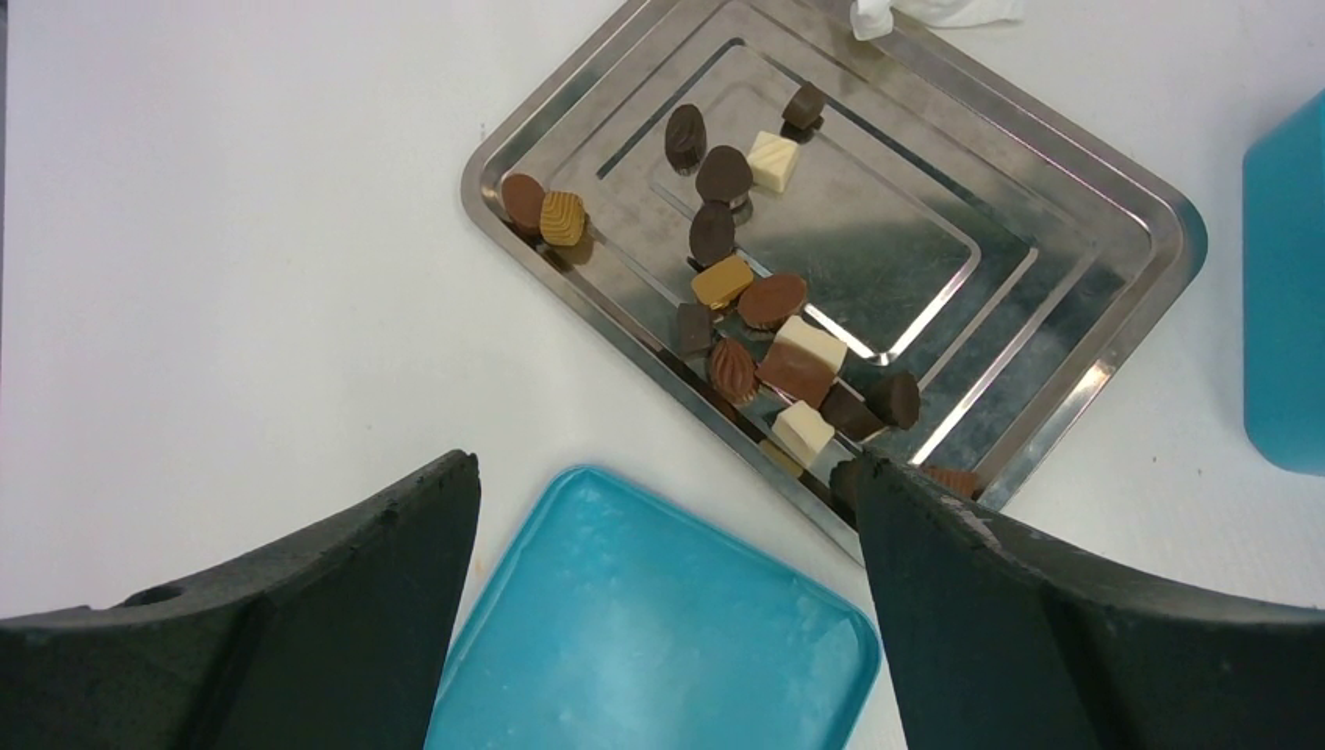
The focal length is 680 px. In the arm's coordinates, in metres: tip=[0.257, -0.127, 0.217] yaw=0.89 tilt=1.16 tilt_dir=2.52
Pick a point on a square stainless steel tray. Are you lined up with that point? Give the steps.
Square stainless steel tray: pixel (996, 250)
Spot straight below the gripper: (716, 519)
Offset right in the picture ≈ 0.154 m
Offset up in the picture ≈ 0.140 m
Picture right, in the arm's axes = (cos(yaw), sin(yaw)) = (cos(0.89), sin(0.89)) = (0.629, 0.777)
Picture up, in the arm's axes = (-sin(yaw), cos(yaw)) = (-0.777, 0.629)
Move = offset right × picture right + offset up × picture up = 0.154 × (0.629, 0.777) + 0.140 × (-0.777, 0.629) = (-0.012, 0.208) m
New position = tip + move = (0.257, -0.127) + (-0.012, 0.208) = (0.245, 0.081) m
Distance to move = √((-0.012)² + 0.208²) = 0.208 m
Lined up (within 0.02 m)? 0.208 ≥ 0.02, so no
